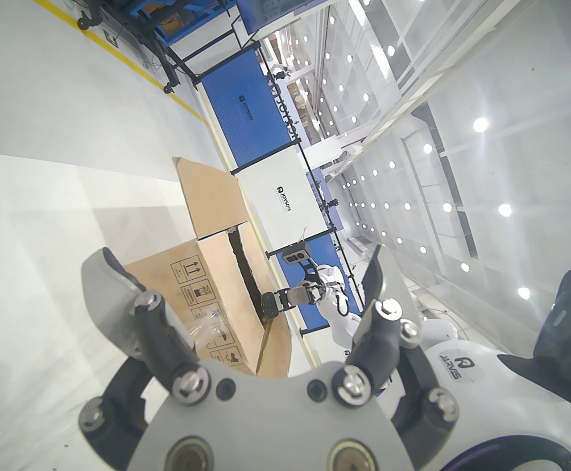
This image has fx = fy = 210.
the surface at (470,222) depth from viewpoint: 471 cm
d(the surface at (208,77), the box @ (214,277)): 374 cm
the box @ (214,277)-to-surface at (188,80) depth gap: 267 cm
